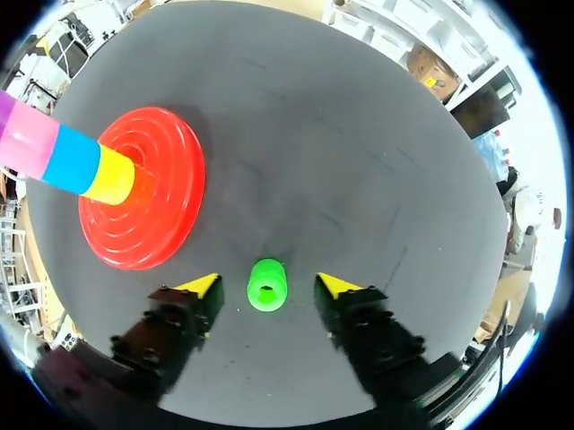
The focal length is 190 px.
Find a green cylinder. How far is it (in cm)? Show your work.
Position in the image: (267, 290)
Edge pixels: (247, 285), (286, 285)
Span in pixels = 286 − 247 = 39 px
True span ≈ 2.3 cm
Distance from the camera = focal length × true span ÷ span in pixels = 190 × 2.3 ÷ 39 = 11.2 cm
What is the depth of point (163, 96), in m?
0.169
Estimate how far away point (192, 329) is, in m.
0.064
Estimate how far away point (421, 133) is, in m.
0.178
